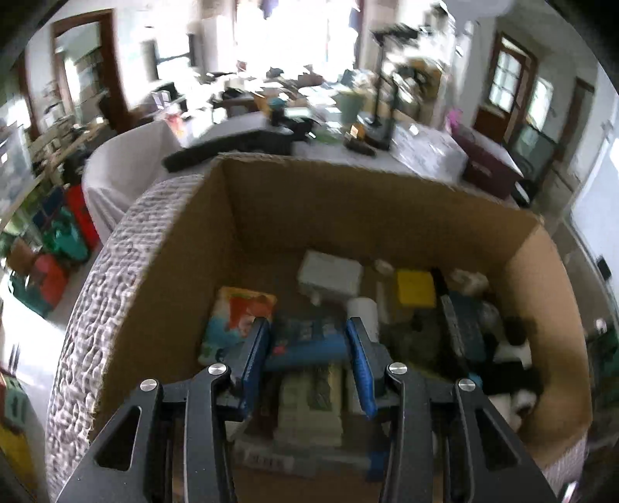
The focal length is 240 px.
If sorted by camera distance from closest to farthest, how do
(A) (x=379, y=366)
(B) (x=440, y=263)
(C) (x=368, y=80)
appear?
1. (A) (x=379, y=366)
2. (B) (x=440, y=263)
3. (C) (x=368, y=80)

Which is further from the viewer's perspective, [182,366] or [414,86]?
[414,86]

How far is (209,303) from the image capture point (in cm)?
17.8

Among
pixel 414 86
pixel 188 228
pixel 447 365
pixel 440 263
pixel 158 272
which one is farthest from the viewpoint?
pixel 414 86

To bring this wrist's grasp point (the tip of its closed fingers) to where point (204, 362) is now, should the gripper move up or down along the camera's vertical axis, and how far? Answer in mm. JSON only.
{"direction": "down", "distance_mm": 39}

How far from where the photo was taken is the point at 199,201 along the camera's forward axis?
0.477 ft

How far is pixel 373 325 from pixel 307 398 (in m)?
0.077

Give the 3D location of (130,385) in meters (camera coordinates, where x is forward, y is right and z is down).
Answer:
(0.084, -0.088, 0.061)

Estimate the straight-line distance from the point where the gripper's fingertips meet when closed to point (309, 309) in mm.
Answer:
75

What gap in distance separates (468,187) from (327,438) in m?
0.517

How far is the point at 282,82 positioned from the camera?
7.520 feet

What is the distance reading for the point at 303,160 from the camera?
15.7 cm

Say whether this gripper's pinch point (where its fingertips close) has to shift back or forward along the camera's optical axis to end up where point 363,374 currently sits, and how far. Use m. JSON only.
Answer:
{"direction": "back", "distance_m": 0.052}

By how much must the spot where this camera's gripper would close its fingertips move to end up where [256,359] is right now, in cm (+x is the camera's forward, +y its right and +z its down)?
(-4.2, -2.0, 0.3)

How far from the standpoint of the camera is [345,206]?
0.586 feet

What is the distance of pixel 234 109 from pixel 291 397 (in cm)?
260.7

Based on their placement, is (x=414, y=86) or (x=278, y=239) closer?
(x=278, y=239)

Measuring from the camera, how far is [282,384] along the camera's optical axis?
0.162 meters

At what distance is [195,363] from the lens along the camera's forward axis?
155 millimetres

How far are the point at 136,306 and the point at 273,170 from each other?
0.413 feet

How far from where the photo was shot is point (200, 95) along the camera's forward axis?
276.3 cm

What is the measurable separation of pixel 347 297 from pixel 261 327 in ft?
0.353

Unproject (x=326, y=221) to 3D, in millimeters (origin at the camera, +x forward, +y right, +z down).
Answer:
(192, 17, -35)

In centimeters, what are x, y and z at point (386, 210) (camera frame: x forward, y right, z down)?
(17.6, 6.3, -4.2)

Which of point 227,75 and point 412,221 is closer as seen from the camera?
point 412,221

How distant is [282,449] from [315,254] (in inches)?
6.74

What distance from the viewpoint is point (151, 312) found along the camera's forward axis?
107mm
